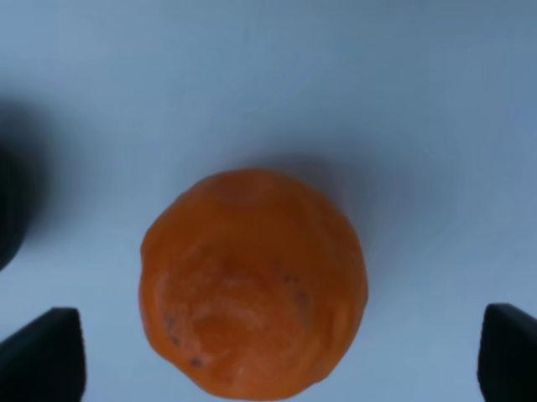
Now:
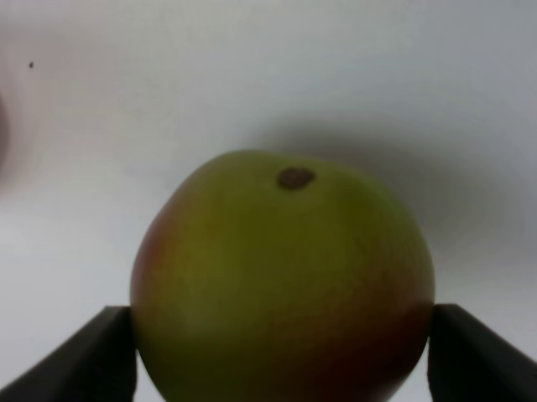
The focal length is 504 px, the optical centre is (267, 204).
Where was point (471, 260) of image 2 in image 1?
out of view
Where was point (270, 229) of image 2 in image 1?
out of view
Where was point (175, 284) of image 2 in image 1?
out of view
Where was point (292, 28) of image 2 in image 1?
out of view
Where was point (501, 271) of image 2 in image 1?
out of view
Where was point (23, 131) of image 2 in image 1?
out of view
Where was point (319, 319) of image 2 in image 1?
out of view
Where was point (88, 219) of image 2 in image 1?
out of view
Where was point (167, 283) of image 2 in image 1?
out of view
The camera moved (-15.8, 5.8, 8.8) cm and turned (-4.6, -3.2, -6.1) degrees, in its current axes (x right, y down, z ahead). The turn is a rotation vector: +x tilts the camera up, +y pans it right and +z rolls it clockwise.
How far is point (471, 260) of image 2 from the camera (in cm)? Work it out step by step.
Same point in image 1: out of view, so can't triangulate
Depth by eye ~ 15.3 cm
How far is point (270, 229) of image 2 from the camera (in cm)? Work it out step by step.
Same point in image 1: out of view, so can't triangulate
Depth by eye ~ 9.7 cm
